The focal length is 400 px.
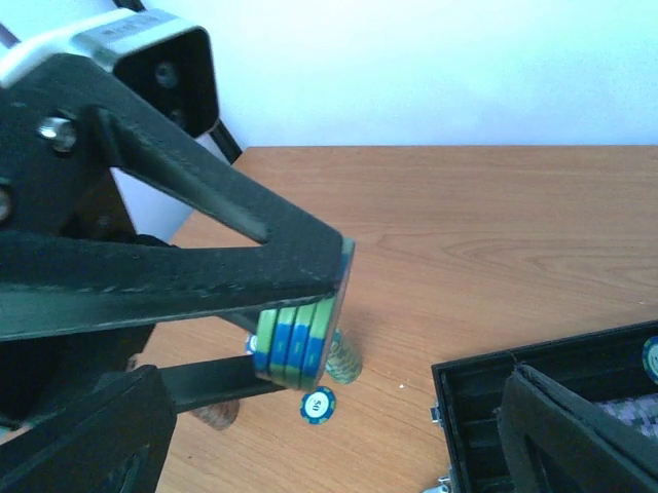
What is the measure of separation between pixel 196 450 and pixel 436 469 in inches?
10.35

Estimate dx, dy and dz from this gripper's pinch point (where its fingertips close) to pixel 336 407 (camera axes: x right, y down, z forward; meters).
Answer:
(0.006, 0.134, 0.322)

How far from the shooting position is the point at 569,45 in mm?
448

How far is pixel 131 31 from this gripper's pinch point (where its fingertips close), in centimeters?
12.8

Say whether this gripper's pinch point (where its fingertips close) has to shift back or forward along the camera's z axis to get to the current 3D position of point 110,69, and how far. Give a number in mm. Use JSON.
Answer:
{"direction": "forward", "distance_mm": 24}

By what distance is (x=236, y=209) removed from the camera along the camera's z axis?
0.285ft

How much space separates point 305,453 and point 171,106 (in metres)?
0.361

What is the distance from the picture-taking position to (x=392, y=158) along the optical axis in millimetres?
655

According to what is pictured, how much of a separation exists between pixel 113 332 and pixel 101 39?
0.090 metres

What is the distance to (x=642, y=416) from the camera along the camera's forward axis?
0.919ft

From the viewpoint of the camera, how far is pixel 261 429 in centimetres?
43.3

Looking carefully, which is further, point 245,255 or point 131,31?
point 131,31

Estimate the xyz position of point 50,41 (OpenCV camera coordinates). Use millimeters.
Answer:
(-86, -63, 123)

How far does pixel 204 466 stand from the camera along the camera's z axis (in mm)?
430

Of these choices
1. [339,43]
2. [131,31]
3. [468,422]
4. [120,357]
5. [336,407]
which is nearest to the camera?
[120,357]

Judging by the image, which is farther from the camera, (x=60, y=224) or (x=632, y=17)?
(x=632, y=17)

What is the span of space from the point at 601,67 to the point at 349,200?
1.161ft

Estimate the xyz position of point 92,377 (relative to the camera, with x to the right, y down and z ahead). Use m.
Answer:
(-0.062, 0.034, 0.103)

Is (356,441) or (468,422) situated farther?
(356,441)

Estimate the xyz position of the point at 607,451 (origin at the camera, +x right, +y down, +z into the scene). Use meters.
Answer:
(0.040, 0.030, 0.057)

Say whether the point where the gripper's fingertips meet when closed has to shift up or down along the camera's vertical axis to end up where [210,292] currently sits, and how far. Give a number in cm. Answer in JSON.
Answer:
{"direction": "up", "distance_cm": 2.5}

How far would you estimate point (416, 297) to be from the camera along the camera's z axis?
466mm

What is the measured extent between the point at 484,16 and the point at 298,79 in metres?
0.311

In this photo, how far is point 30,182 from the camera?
0.077 meters

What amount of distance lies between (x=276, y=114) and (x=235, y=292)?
2.438 feet

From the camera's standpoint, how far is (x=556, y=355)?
1.145 feet

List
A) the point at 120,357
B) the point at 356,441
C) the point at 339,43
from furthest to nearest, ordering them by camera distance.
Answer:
1. the point at 339,43
2. the point at 356,441
3. the point at 120,357
